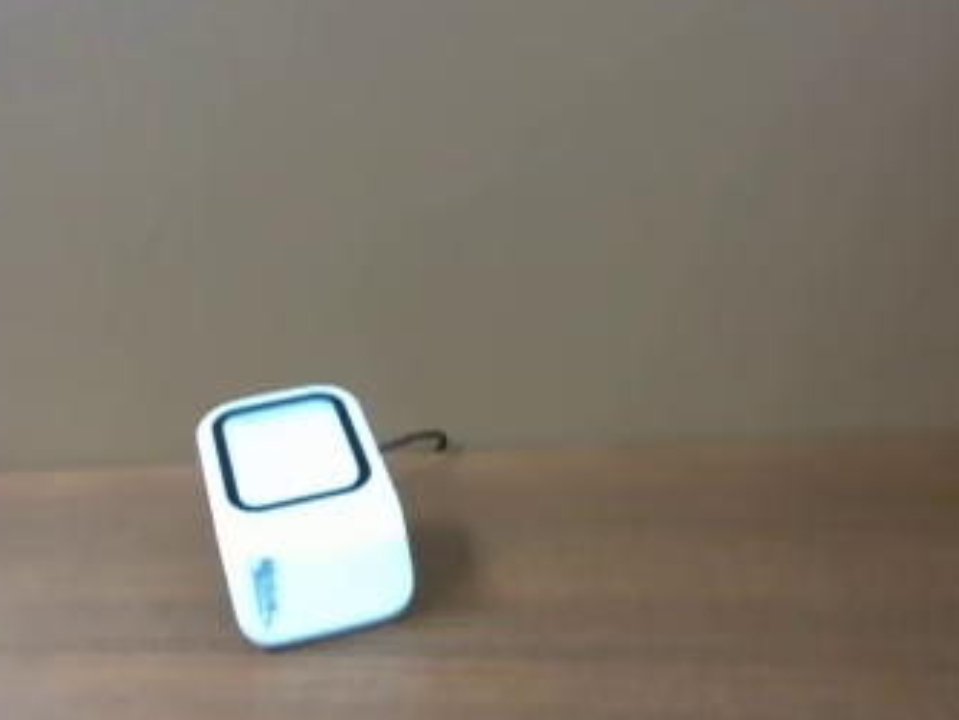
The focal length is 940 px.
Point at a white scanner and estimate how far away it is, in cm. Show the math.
Pixel: (292, 465)
Opposite edges: (217, 532), (394, 493)
Size in pixels = √((394 - 217)² + (532 - 493)²) = 181 px
Real size ≈ 8.6 cm
Distance from the camera = focal length × real size / size in pixels = 940 × 8.6 / 181 = 44.7 cm
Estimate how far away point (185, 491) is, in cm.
63.7
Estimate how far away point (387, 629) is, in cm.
45.8
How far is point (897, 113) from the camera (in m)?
0.507
